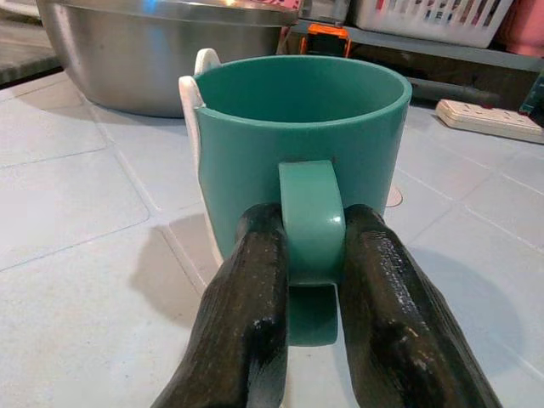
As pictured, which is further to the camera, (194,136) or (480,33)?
(480,33)

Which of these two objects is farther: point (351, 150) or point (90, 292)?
point (90, 292)

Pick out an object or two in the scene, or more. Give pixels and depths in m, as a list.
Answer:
- mug (297,137): 0.092 m

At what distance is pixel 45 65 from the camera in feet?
1.548

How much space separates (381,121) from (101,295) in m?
0.135

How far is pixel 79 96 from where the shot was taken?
1.196 feet

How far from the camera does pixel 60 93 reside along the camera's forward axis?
0.369 meters

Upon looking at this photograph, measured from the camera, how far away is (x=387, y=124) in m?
0.104

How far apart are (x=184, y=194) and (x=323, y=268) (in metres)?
0.168

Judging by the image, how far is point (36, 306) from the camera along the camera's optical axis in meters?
0.143

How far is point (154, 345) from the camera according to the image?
13.5 centimetres

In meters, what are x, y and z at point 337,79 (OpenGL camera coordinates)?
(0.031, 0.056, -0.162)

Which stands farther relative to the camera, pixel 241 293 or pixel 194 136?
pixel 194 136

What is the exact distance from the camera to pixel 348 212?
3.50 inches

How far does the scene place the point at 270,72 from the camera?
6.49 inches

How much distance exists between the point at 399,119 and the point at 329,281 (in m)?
0.059

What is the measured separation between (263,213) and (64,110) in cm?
32.2

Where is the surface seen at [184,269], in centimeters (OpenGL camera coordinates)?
(-4.4, -3.5, -17.2)
